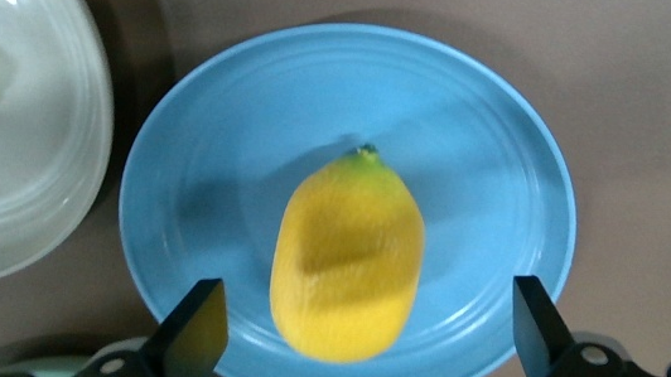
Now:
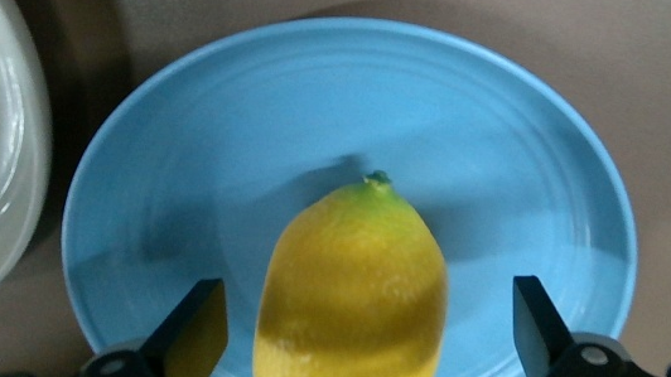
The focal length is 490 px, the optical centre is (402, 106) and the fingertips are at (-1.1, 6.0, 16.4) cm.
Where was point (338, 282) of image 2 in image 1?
[336, 225]
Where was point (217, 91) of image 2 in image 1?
[241, 83]
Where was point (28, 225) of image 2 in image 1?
[93, 189]
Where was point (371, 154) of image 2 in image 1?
[365, 133]
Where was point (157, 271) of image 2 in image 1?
[191, 231]
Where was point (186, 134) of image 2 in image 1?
[215, 119]
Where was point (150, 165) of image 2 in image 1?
[188, 142]
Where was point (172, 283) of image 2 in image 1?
[203, 240]
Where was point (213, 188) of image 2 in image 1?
[237, 162]
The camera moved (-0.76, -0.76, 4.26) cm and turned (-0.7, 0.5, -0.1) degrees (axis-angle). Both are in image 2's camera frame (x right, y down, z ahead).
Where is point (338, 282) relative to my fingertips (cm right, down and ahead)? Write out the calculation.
In image 1: (336, 225)
Lens distortion: small
Corrected for the turn = (336, 225) rotated by (0.7, -0.5, 0.1) degrees = (332, 219)
Disparity in y = 219 - 282 = -63 px
Pixels from centre = 219 - 106 = 113 px
Depth = (focal length · move down - pixels from centre · move ahead) / disparity = (490 · (-0.76) - 113 · 4.26) / (-63) = (-372.4 - 481.38) / (-63) = -853.78 / (-63) = 13.6 cm
Right of the camera = (x - centre x) · depth / focal length = (338 - 402) · 13.6 / 490 = -1.8 cm
Down from the camera = (y - centre y) · depth / focal length = (282 - 106) · 13.6 / 490 = 4.9 cm
From the fingertips = (right, down, depth) - fingertips = (-1.8, 4.9, 13.6) - (-1.1, 6.0, 16.4) = (-0.7, -1.1, -2.8) cm
Would closing now pinch that exact spot? maybe
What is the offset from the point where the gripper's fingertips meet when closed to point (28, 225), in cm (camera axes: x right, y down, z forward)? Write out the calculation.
In image 1: (93, 189)
Lens distortion: small
Corrected for the turn = (93, 189) rotated by (0.7, -0.5, 0.1) degrees = (87, 183)
Disparity in x = 87 - 28 = 59 px
Pixels from centre = 87 - 402 = -315 px
Depth = (focal length · move right - pixels from centre · move ahead) / disparity = (490 · (-0.76) - (-315) · 4.26) / 59 = (-372.4 - (-1341.9)) / 59 = 969.5 / 59 = 16.4 cm
Right of the camera ≈ -12.7 cm
Down from the camera ≈ 4.0 cm
From the fingertips = (right, down, depth) - fingertips = (-12.7, 4.0, 16.4) - (-1.1, 6.0, 16.4) = (-11.6, -2.0, 0.0) cm
Would closing now pinch that exact spot? no
